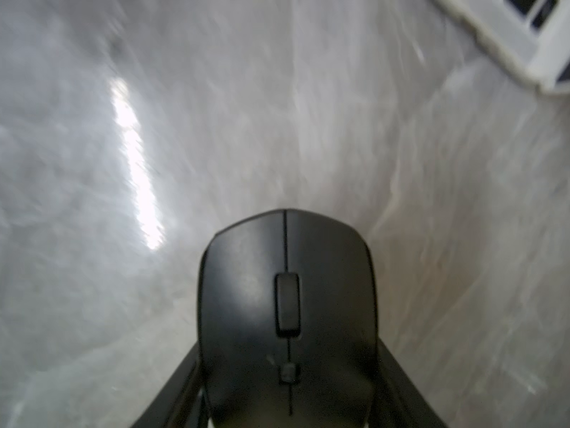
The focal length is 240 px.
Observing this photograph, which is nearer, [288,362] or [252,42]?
[288,362]

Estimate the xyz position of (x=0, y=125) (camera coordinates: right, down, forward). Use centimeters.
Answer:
(-13.0, -3.8, 10.9)

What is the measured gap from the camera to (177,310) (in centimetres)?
13.5

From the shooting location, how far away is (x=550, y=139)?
13.7 centimetres

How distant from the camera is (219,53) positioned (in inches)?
4.43

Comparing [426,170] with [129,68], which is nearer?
[129,68]

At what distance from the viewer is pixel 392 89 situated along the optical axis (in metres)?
0.123

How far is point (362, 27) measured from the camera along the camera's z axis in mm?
116

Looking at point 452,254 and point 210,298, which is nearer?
point 210,298

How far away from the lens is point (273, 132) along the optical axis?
121 millimetres

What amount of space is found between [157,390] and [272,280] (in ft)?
0.433

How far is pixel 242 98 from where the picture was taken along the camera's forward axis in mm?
117

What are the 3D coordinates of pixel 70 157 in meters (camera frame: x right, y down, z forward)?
(-0.103, -0.025, 0.115)

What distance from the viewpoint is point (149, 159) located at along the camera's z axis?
0.388 ft

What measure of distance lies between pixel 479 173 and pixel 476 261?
51 mm

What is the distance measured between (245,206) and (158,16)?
89 millimetres

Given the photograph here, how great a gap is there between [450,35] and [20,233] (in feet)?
0.768
